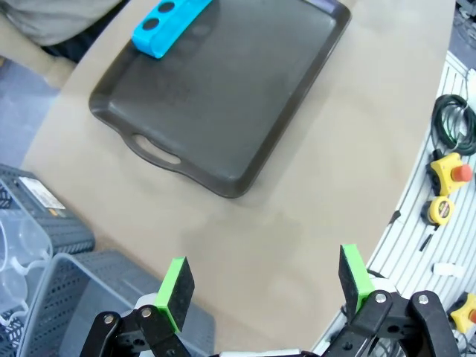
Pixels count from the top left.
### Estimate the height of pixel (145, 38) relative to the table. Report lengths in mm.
56

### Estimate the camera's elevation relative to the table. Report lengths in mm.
381

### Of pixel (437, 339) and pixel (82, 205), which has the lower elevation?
pixel (82, 205)

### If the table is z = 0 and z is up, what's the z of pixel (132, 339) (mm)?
289

